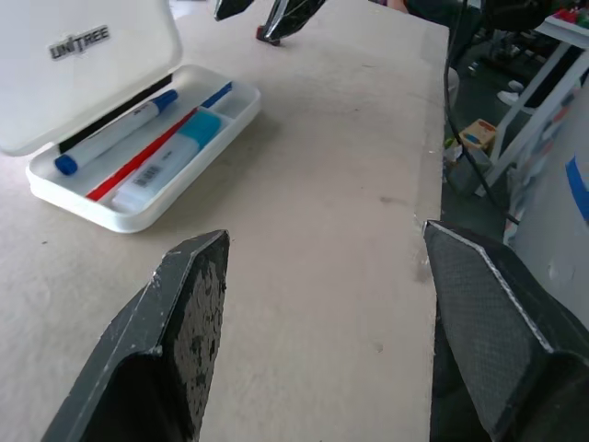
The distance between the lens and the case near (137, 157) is 25cm.
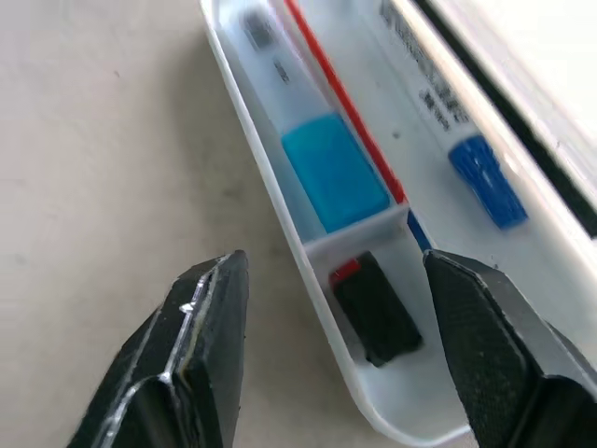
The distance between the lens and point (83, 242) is 15cm.
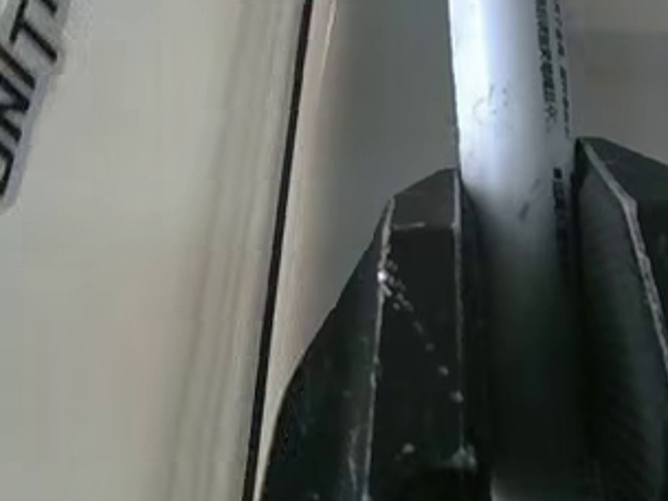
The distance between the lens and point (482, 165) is 9cm.
